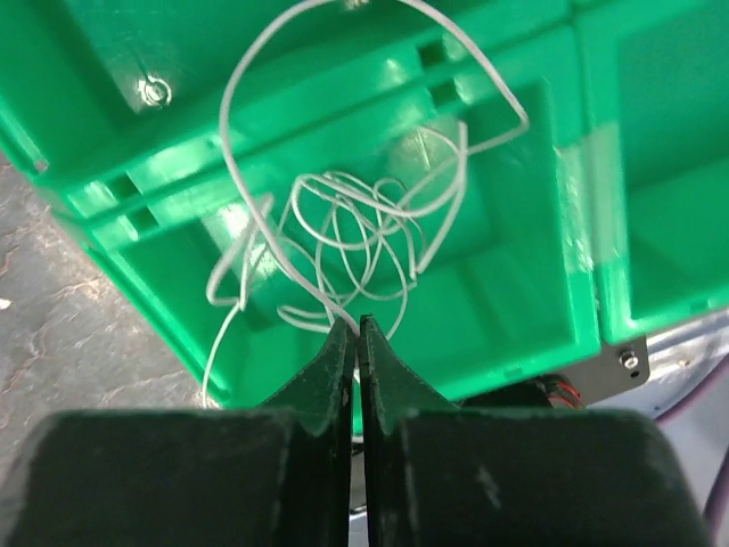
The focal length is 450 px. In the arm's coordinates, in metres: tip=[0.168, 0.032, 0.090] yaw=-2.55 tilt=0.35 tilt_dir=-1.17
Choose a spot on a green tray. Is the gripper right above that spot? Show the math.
Green tray: pixel (656, 56)
Where the gripper would land: (344, 227)
Error right in the image ≈ 0.137 m
Error up in the image ≈ 0.074 m
Image right, in the arm's axes = (cos(yaw), sin(yaw)) = (cos(-2.55), sin(-2.55)) = (-0.830, -0.558)
Image up, in the arm's axes = (-sin(yaw), cos(yaw)) = (0.558, -0.830)
Move = error right × image right + error up × image up = 0.137 × (-0.830, -0.558) + 0.074 × (0.558, -0.830) = (-0.072, -0.138) m
New position = tip + move = (0.168, 0.032) + (-0.072, -0.138) = (0.096, -0.106) m
Length of the move = √((-0.072)² + (-0.138)²) = 0.156 m
Lined up (within 0.02 m)? 0.156 ≥ 0.02, so no
